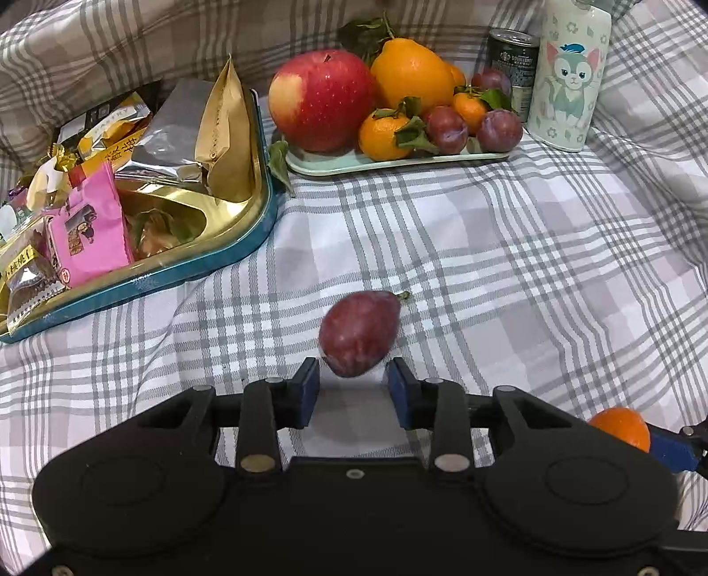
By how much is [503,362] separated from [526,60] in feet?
0.883

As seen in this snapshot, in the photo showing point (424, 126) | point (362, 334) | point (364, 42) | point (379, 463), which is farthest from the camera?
point (364, 42)

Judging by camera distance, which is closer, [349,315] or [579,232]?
[349,315]

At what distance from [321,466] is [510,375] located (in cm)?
13.6

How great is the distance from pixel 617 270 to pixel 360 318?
20.3 centimetres

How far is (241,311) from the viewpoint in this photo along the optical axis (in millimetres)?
179

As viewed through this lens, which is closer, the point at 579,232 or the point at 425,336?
the point at 425,336

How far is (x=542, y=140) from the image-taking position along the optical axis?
10.03 inches

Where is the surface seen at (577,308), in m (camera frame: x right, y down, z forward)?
(0.143, 0.013, 0.179)

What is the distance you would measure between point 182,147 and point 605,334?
1.002 ft

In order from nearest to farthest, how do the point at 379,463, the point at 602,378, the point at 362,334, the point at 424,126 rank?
the point at 379,463 → the point at 362,334 → the point at 602,378 → the point at 424,126

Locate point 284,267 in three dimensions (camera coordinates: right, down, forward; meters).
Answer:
(-0.042, -0.012, 0.189)

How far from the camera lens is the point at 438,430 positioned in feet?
0.240

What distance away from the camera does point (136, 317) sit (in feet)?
0.585

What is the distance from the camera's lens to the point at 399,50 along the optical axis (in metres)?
0.202

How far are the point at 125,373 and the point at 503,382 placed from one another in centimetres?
22.1

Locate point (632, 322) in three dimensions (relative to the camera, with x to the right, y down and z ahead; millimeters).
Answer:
(195, 24, 171)

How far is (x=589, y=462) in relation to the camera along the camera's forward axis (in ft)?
0.166

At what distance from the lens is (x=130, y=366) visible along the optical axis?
163mm

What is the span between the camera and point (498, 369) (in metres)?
0.164

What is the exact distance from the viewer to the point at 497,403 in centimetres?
8.7

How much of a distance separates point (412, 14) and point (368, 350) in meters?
0.285

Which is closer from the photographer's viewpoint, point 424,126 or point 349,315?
point 349,315
